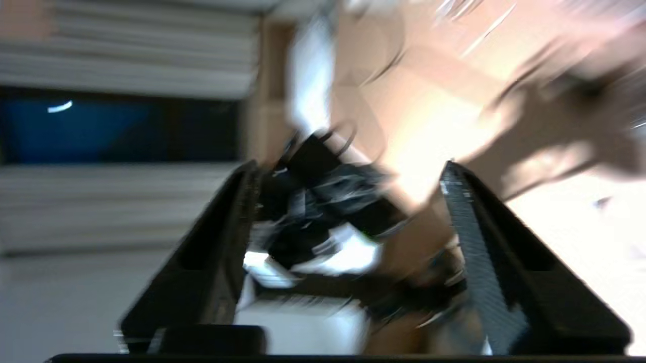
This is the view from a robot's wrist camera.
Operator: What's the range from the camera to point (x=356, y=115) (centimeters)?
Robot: 95.6
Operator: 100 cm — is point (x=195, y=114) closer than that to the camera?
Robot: no
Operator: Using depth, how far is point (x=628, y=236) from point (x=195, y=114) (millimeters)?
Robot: 2218
